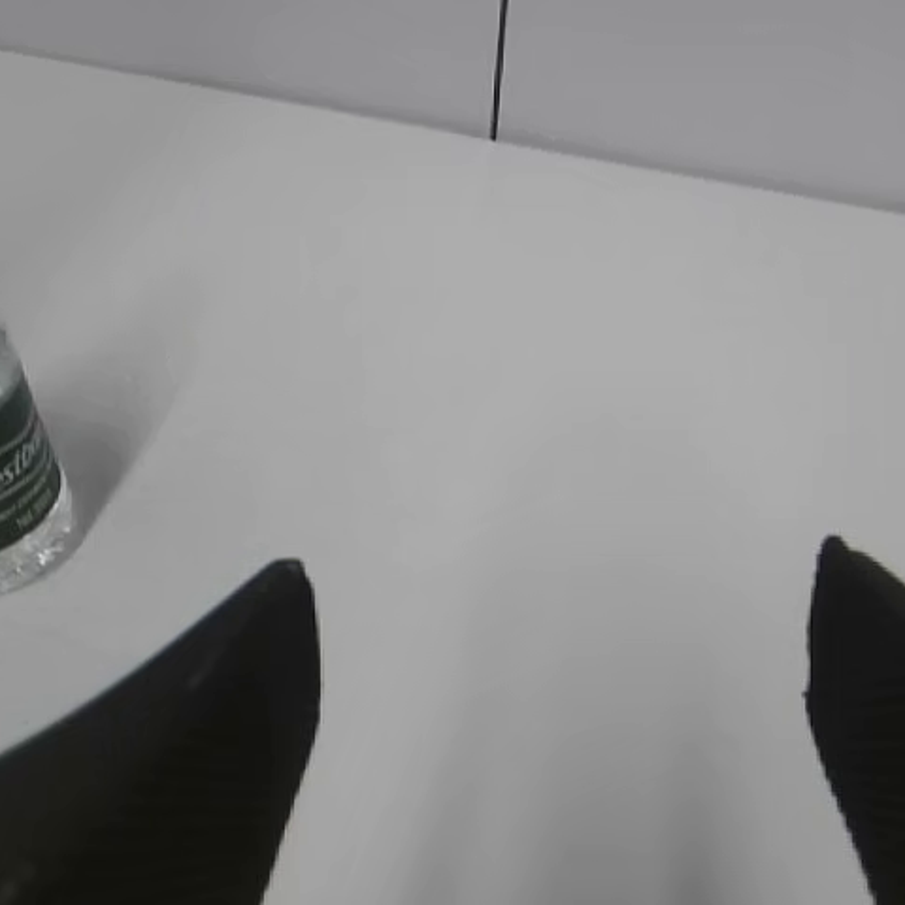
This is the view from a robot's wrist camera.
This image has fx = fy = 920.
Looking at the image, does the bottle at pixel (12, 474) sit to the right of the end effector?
no
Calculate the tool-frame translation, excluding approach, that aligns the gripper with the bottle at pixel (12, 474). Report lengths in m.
Shift 0.174 m left and 0.066 m down.
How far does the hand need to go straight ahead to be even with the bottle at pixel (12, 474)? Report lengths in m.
Something like 0.168 m.
